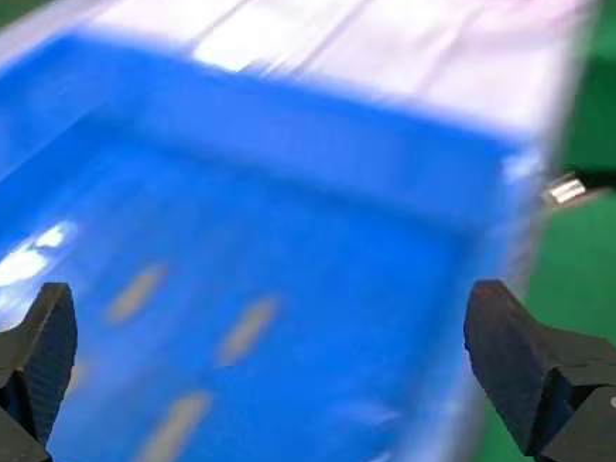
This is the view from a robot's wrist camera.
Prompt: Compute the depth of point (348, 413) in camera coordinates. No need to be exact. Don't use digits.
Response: Thirty-three centimetres

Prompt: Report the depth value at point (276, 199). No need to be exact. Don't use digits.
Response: Forty-four centimetres

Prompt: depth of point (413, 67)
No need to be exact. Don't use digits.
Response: Fifty-seven centimetres

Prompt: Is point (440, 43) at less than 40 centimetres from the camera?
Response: No

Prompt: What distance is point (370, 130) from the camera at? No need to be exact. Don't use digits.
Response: Forty centimetres

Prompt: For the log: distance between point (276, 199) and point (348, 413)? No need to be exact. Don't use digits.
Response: Seventeen centimetres

